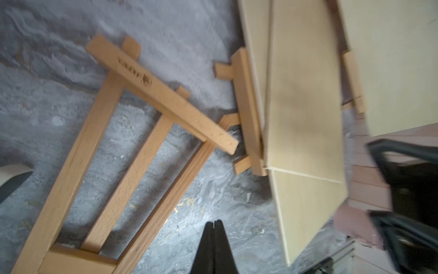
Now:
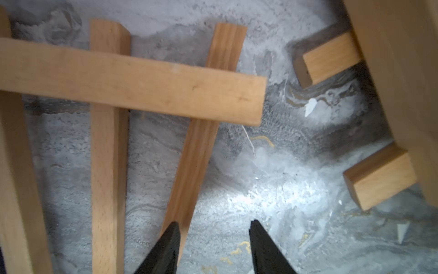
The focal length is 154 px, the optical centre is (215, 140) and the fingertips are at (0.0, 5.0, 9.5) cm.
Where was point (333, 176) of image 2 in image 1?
[229, 167]
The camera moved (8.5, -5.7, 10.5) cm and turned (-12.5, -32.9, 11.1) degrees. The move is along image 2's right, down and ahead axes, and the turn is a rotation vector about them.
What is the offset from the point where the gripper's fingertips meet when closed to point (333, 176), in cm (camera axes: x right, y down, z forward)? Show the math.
In image 1: (229, 167)
Lens distortion: small
Without the rotation = (229, 167) rotated by (12.5, 32.9, -11.1) degrees = (338, 121)
Disparity in y = 121 - 176 = -55 px
Pixels from centre = 121 - 140 = -19 px
Depth = (focal length * move down - pixels from centre * move ahead) / disparity = (154 * (-5.7) - (-19) * 10.5) / (-55) = (-877.8 - (-199.5)) / (-55) = -678.3 / (-55) = 12.3 cm
Right of the camera ≈ 9.5 cm
Down from the camera ≈ 2.7 cm
Offset = (right, down, depth) - fingertips = (9.5, 2.7, 12.3) - (0.0, 5.0, 9.5) = (9.5, -2.3, 2.8) cm
Is that point where the fingertips would close? no
